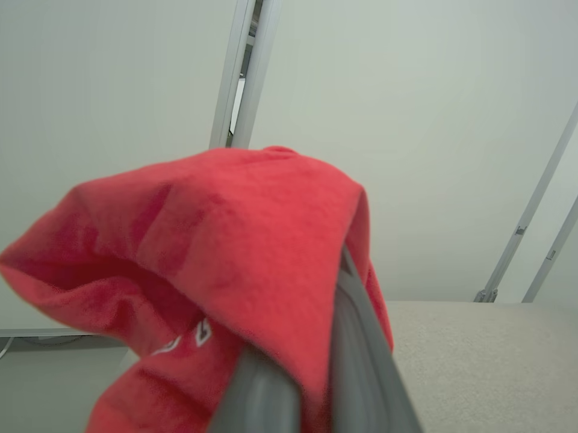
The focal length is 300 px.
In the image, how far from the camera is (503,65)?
2.417ft

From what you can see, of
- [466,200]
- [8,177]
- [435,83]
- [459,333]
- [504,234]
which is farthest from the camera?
[504,234]

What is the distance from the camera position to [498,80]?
0.751 metres

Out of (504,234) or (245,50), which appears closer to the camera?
(245,50)

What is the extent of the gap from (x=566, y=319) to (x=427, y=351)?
47.7cm

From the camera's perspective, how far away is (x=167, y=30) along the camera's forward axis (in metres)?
0.520

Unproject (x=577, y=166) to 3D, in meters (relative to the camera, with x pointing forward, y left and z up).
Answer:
(0.904, -1.008, 0.176)

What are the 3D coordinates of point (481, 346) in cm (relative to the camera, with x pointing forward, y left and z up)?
(43.6, -30.6, -20.9)

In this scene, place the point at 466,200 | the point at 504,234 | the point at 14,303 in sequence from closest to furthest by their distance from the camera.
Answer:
the point at 14,303, the point at 466,200, the point at 504,234

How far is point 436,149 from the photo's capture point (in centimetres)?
78.0

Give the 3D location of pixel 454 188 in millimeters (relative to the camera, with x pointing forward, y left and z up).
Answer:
(857, -509, 87)

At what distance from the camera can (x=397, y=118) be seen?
2.325 feet

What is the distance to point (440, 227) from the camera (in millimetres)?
902

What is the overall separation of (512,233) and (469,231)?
0.800 ft

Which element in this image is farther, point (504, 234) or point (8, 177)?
point (504, 234)

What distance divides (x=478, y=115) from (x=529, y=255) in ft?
2.108

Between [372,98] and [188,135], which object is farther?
[372,98]

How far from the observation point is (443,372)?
14.36 inches

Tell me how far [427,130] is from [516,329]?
1.677 feet

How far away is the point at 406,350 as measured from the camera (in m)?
0.396

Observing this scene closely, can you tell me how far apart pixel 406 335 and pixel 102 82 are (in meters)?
0.651

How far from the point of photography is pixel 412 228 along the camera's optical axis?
2.839 ft

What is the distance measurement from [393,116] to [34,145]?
0.725m
